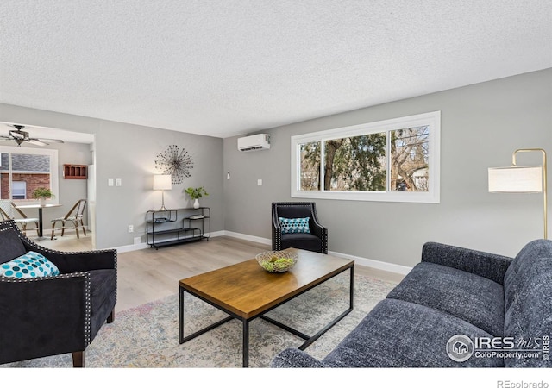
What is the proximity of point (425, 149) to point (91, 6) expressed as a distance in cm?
354

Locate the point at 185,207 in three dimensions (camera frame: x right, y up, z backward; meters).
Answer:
(-1.93, -0.28, -5.49)

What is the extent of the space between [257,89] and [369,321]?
8.60 feet

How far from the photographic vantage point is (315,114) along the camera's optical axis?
13.4ft

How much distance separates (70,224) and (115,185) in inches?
128

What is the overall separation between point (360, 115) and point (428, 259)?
2298 mm

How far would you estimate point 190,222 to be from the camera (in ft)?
18.3

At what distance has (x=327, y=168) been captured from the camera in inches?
171

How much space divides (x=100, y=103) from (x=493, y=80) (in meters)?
4.74

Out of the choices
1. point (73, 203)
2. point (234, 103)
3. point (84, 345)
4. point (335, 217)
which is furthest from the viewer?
point (73, 203)

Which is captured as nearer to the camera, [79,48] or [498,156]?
[79,48]

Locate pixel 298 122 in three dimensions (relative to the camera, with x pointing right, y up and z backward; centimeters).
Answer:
(40, 127, -456)

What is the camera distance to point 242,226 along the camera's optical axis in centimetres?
564

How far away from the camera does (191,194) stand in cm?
538

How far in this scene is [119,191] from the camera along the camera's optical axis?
4.56 meters

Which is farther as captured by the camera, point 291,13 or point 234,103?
point 234,103

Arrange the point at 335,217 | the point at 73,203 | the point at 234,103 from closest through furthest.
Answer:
the point at 234,103
the point at 335,217
the point at 73,203

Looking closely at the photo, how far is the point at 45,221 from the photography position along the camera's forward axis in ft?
20.0

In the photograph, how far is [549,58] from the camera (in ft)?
7.54

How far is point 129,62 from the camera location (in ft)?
7.72

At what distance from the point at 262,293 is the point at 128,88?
2753 millimetres

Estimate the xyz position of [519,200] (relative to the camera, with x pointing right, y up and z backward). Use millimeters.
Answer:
(2482, -66, -2643)

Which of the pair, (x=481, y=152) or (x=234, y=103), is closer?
(x=481, y=152)
